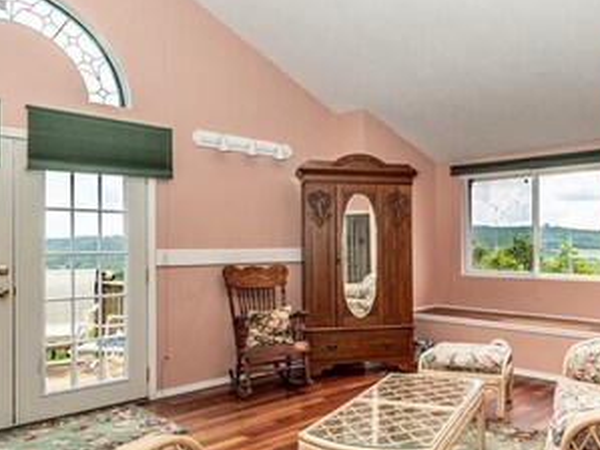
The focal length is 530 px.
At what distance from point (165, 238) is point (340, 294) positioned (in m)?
1.48

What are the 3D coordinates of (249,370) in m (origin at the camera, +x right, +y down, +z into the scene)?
(-0.35, 1.15, 4.32)

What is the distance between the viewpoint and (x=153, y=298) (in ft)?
14.0

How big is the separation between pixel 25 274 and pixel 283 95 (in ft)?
8.23

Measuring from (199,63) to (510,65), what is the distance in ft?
8.15

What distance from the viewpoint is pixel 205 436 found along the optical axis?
3346mm

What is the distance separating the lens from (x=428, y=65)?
4161 millimetres

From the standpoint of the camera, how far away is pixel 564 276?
4.80 metres

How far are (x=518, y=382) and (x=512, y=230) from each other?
1792mm

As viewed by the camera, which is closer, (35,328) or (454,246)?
(35,328)

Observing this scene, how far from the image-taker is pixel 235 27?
4.65 meters

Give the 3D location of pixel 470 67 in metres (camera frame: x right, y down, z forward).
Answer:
(1.37, -1.26, 4.00)

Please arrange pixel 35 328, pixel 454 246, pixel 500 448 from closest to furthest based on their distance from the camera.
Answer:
pixel 500 448
pixel 35 328
pixel 454 246

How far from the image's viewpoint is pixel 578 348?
278 cm

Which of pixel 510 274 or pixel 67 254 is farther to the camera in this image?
pixel 510 274

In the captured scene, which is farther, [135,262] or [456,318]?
[456,318]

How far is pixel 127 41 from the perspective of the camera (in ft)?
13.6

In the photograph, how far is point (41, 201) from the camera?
12.6 feet

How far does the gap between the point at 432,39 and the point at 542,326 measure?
102 inches

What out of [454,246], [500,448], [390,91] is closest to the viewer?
[500,448]

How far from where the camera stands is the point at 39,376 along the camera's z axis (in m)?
3.82

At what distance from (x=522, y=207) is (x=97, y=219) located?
3937 millimetres

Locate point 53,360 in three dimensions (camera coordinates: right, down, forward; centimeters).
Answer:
(-159, 91, 392)
